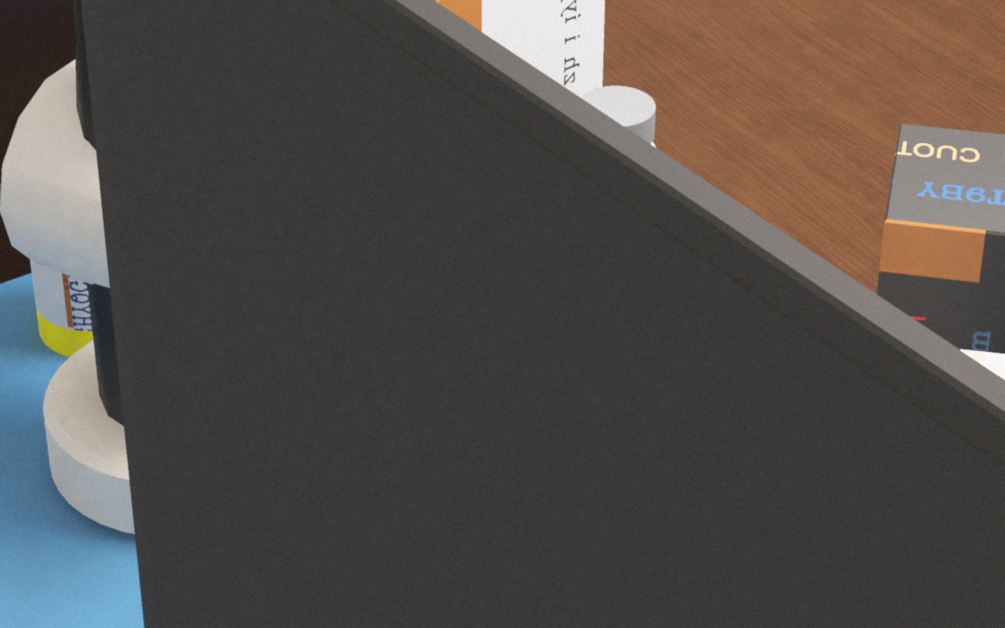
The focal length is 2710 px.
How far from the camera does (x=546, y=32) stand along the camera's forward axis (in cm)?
111.1

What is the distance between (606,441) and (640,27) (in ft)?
8.453

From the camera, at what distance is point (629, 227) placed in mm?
487

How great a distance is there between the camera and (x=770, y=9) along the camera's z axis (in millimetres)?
3104

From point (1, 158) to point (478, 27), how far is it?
0.368 m

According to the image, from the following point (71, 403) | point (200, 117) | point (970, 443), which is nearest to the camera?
point (970, 443)

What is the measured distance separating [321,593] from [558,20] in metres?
0.499

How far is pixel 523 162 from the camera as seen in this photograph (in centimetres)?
50.9

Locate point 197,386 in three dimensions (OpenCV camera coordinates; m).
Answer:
(-0.075, 0.018, 0.670)

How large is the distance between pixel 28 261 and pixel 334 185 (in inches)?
33.62

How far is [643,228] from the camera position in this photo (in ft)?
1.587

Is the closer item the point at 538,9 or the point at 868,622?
the point at 868,622

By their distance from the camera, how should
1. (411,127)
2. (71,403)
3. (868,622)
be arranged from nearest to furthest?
1. (868,622)
2. (411,127)
3. (71,403)

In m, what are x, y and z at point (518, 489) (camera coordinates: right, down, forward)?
(0.003, 0.036, 0.556)

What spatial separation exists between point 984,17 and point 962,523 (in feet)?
8.916

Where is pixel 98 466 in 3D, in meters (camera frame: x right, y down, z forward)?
(-0.154, 0.058, 1.034)

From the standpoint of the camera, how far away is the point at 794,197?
2787 mm

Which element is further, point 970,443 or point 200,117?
point 200,117

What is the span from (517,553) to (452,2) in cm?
53.2

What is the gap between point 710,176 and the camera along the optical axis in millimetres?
2819

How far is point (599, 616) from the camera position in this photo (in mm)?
548

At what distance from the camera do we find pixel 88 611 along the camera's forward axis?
101.5 cm
